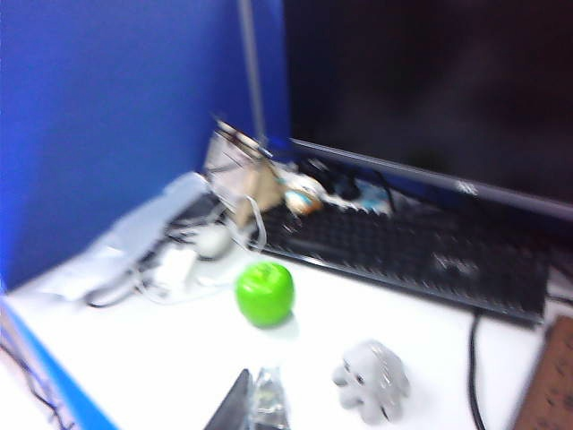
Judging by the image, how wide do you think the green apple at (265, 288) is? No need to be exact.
7 cm.
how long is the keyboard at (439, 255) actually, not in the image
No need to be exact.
42 cm.
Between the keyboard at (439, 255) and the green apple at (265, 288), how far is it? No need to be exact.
25 cm.
